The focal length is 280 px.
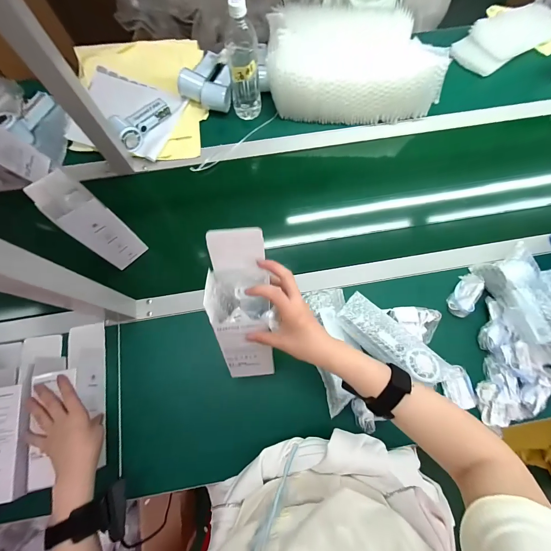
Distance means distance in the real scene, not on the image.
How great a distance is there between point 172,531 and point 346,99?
48.76 inches

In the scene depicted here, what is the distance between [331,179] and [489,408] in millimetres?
760

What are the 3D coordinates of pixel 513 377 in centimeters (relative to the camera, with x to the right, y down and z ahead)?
(42.7, 18.3, 49.3)

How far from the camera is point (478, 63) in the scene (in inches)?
28.14

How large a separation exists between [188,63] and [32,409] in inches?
32.25

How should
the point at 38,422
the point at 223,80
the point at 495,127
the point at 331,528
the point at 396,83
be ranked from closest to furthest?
the point at 331,528, the point at 38,422, the point at 396,83, the point at 223,80, the point at 495,127

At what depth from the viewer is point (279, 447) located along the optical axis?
1.356 ft

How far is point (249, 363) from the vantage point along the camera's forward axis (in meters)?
0.426

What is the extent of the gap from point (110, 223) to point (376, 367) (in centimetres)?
47.8

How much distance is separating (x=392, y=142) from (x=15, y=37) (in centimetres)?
79.7

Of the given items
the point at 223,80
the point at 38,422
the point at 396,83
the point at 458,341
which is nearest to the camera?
the point at 38,422

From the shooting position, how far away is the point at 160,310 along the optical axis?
556 mm

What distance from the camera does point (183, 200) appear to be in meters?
0.820

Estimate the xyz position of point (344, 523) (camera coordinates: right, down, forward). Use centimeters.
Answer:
(5.9, 21.2, 23.3)

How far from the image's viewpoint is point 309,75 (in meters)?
0.585

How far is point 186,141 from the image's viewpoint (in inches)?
25.99

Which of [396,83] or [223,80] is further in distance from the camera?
[223,80]

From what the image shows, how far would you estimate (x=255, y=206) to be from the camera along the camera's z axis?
957 millimetres

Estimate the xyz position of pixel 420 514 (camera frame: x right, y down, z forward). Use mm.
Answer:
(177, 291, 333)

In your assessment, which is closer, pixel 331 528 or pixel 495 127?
pixel 331 528

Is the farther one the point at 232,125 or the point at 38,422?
the point at 232,125

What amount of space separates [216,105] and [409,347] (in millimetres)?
668

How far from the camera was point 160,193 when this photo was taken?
0.760 metres
